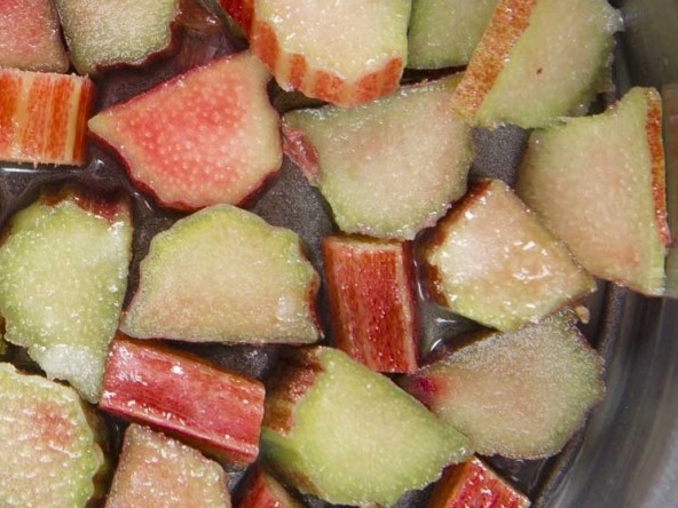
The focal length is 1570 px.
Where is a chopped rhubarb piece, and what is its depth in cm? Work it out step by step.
Position in the image: (64, 283)
Opposite edges: (64, 193), (64, 379)
Apparent size = 379 - 193 = 186 px
Actual size: about 2.7 cm
Distance = focal length * actual size / apparent size = 1570 * 2.7 / 186 = 22.8 cm
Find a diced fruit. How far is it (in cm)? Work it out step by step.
Position in the image: (362, 429)
Opposite edges: (268, 399), (458, 461)
Apparent size = sqrt((458 - 268)^2 + (461 - 399)^2) = 200 px
Actual size: about 2.9 cm
Distance = focal length * actual size / apparent size = 1570 * 2.9 / 200 = 22.8 cm
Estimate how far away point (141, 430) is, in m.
0.23
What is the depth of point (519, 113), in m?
0.23
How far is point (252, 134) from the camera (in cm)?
22.6
